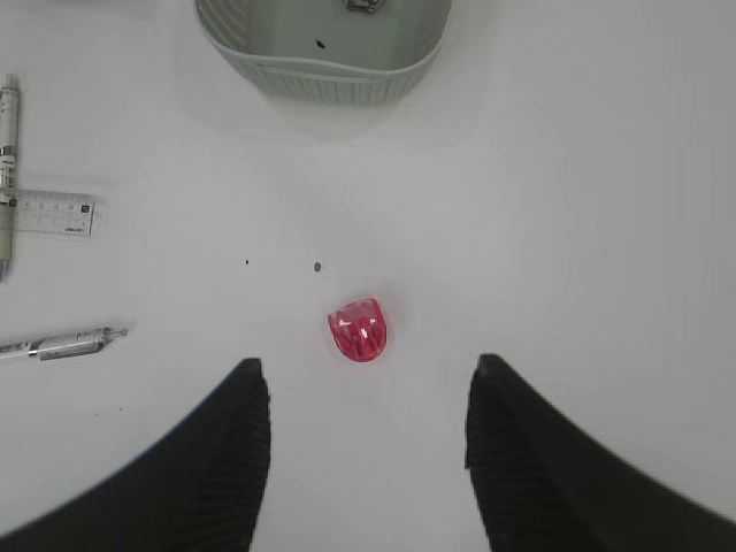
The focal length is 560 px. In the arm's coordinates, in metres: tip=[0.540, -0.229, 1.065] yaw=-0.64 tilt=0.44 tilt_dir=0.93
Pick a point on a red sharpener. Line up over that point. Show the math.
Red sharpener: at (358, 329)
Going straight down, the gripper lands at: (359, 296)
Gap right in the image ≈ -0.001 m
Gap up in the image ≈ -0.022 m
Image right, in the arm's axes = (cos(yaw), sin(yaw)) = (cos(-0.64), sin(-0.64)) = (0.802, -0.597)
Image up, in the arm's axes = (-sin(yaw), cos(yaw)) = (0.597, 0.802)
Move = gap right × image right + gap up × image up = -0.001 × (0.802, -0.597) + (-0.022) × (0.597, 0.802) = (-0.014, -0.017) m
Target = tip + move = (0.540, -0.229) + (-0.014, -0.017) = (0.526, -0.246) m
Distance to move = √((-0.014)² + (-0.017)²) = 0.022 m
Already lined up (within 0.02 m)? 0.022 ≥ 0.02, so no
